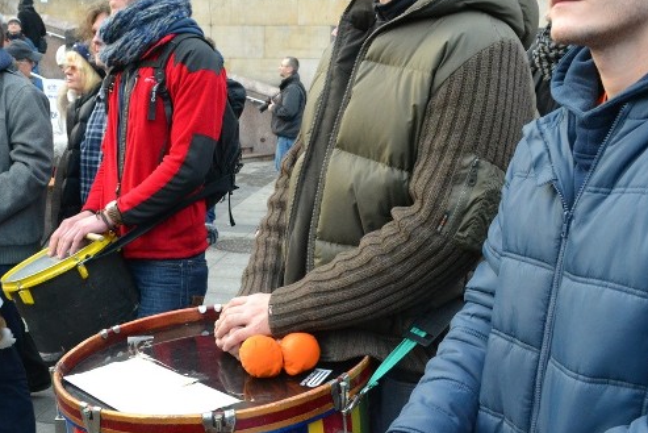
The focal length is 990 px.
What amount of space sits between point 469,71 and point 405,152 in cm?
25

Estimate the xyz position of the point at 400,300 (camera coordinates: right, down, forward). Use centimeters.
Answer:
(18, 20, 239)

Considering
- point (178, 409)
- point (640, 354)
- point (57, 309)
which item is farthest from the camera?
point (57, 309)

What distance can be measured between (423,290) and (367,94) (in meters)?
0.52

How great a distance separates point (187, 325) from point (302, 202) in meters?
0.51

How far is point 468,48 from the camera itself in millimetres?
2405

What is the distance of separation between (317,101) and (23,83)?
7.14 ft

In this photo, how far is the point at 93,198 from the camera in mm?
3964

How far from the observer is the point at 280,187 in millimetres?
3030

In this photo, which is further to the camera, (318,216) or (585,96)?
(318,216)

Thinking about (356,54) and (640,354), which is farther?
(356,54)

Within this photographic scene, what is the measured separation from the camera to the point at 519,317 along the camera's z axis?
1744mm

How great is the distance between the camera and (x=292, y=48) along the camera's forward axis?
23.1 m

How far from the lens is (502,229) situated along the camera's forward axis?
75.4 inches

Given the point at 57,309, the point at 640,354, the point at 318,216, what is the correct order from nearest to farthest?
the point at 640,354 → the point at 318,216 → the point at 57,309

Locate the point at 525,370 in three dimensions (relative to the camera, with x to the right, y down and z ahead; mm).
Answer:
(343, 263, 1732)

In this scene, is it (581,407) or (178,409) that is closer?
(581,407)

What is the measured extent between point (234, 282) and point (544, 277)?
22.2ft

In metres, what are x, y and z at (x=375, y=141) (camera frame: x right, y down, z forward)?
(0.13, -0.19, 2.49)

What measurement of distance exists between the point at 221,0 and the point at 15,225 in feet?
63.7

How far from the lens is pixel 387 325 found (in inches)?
97.7

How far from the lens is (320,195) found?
262 centimetres

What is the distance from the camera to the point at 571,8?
166 cm
